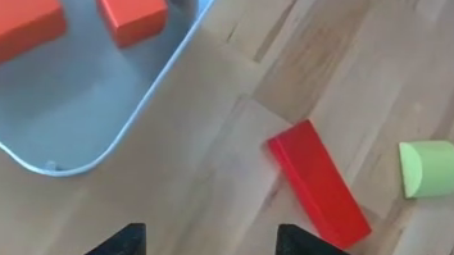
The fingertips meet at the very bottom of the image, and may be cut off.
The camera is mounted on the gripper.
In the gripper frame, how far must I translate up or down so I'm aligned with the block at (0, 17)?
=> up 5.8 centimetres
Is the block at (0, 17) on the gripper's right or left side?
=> left
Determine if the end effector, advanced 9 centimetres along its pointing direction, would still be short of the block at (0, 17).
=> yep
